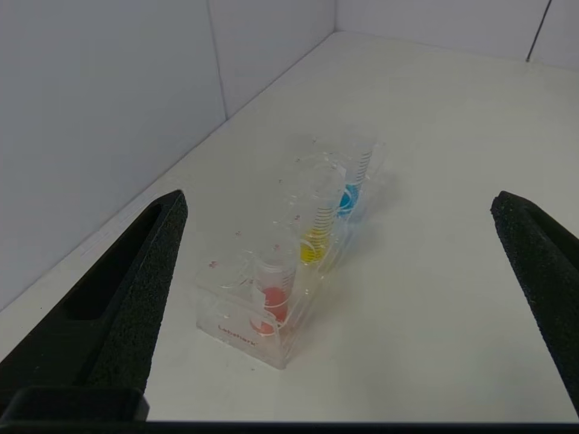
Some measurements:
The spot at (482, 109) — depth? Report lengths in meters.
About 0.585 meters from the camera.
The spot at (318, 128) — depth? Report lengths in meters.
About 0.564 meters from the camera.
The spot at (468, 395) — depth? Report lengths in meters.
About 0.297 meters from the camera.
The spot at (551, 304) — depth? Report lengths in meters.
About 0.088 meters from the camera.
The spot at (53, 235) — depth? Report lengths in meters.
About 0.399 meters from the camera.
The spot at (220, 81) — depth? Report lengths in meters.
About 0.550 meters from the camera.
